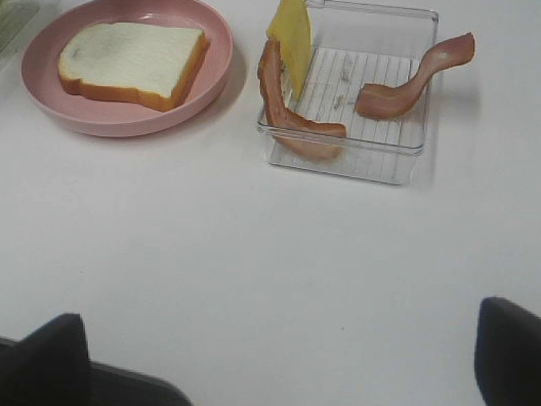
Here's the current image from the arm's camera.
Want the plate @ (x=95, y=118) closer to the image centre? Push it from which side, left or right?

left

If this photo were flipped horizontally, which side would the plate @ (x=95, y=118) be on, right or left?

right

